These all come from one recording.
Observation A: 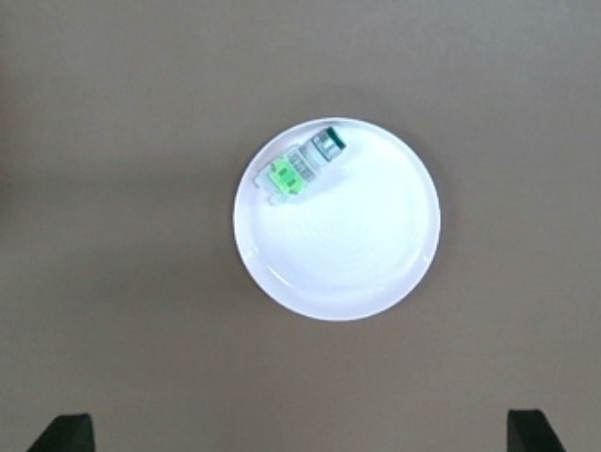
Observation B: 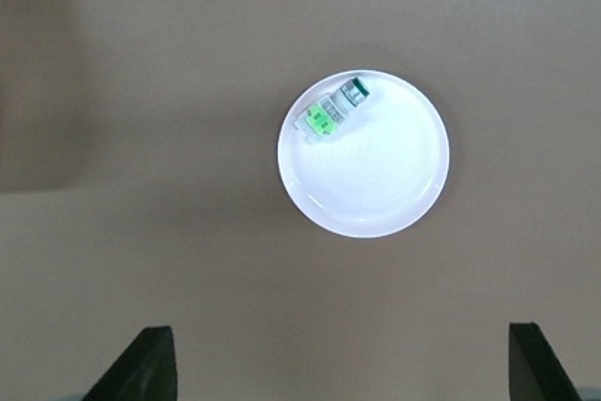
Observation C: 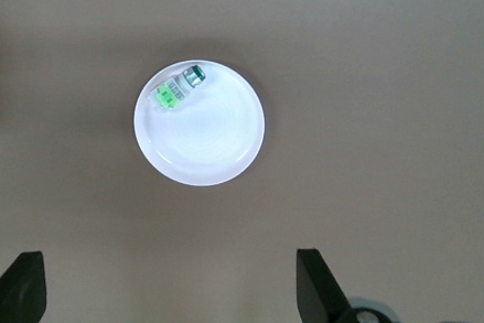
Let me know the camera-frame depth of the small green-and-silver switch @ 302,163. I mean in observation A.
Somewhere near 60.6 cm.
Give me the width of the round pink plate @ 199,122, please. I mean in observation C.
The round pink plate @ 199,122: about 18.6 cm.
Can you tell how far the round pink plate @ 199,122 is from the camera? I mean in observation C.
It's about 61.5 cm away.
